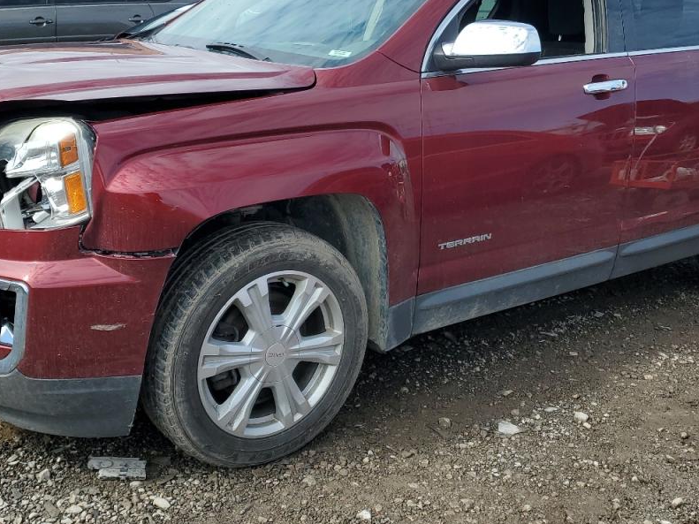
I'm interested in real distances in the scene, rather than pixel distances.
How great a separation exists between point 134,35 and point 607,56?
7.09 ft

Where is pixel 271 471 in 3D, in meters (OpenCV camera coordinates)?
(-0.27, 0.71, 3.01)

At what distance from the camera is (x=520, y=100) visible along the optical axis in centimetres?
337

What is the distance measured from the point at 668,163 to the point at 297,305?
6.83 feet

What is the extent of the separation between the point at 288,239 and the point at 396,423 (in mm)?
952

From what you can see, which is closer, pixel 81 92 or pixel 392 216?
pixel 81 92

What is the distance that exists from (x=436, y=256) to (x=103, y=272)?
128cm

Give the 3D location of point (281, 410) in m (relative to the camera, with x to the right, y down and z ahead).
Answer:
(-0.23, 0.50, 2.95)

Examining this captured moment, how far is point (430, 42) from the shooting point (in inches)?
124

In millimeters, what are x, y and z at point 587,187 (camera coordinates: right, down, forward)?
(1004, -315, 3681)

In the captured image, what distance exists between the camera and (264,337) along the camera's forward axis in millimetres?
2831

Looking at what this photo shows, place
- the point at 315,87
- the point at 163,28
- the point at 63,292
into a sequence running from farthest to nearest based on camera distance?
the point at 163,28 > the point at 315,87 > the point at 63,292

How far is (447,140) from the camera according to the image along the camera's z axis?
3156mm

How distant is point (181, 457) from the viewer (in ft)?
10.0

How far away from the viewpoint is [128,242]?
251cm

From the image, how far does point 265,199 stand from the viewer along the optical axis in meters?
2.72

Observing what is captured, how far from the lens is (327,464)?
307 centimetres

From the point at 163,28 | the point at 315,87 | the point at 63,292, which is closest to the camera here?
the point at 63,292

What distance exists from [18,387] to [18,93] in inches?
33.6

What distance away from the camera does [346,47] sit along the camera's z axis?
3164 mm

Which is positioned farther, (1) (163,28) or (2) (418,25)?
(1) (163,28)

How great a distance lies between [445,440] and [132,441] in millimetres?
1141

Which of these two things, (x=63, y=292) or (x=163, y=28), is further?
(x=163, y=28)
